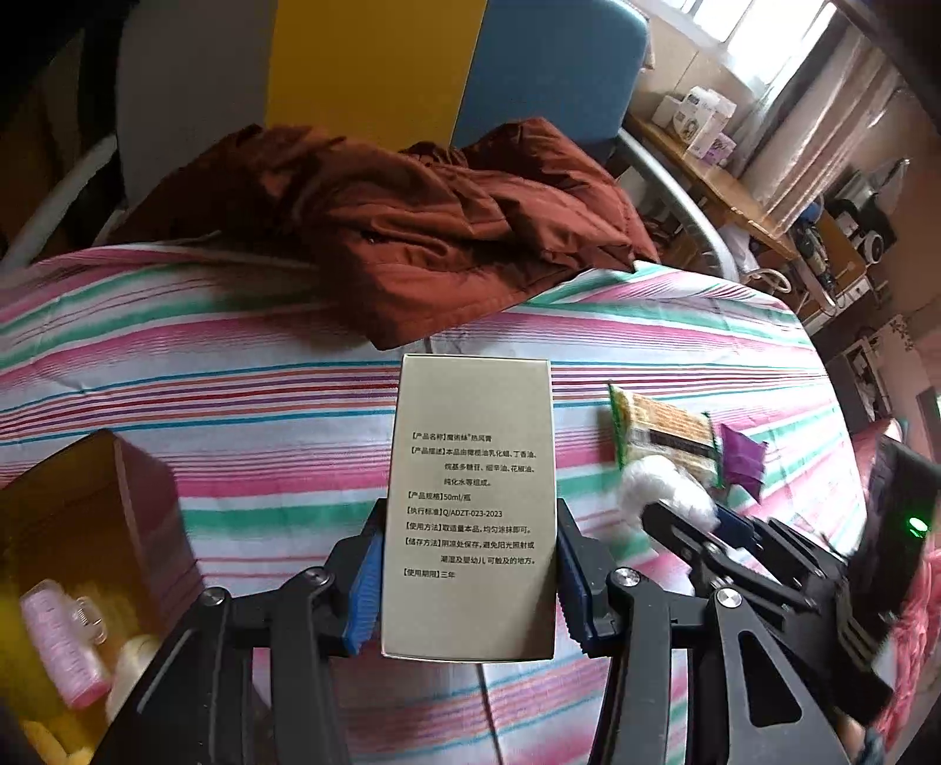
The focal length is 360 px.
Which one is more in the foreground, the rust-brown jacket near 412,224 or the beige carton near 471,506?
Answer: the beige carton
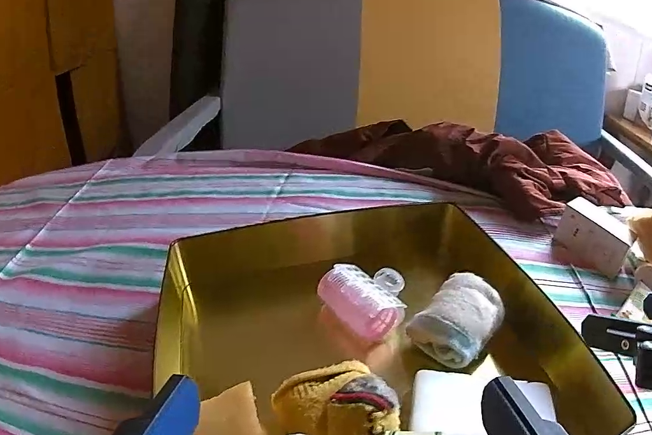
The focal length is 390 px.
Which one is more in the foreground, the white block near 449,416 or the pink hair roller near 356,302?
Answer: the white block
